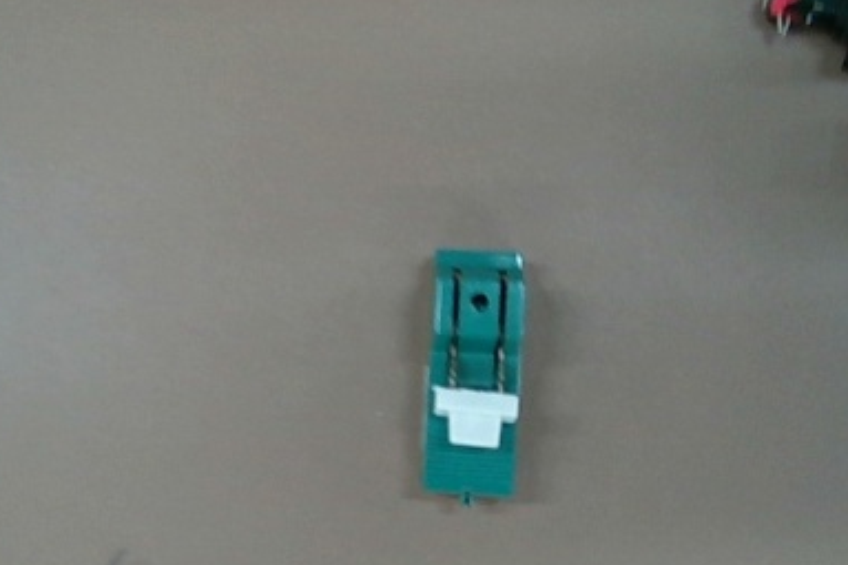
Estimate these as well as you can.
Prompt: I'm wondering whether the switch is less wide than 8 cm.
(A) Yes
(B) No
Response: A

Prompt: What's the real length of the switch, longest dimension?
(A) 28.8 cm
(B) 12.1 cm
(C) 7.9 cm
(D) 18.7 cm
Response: B

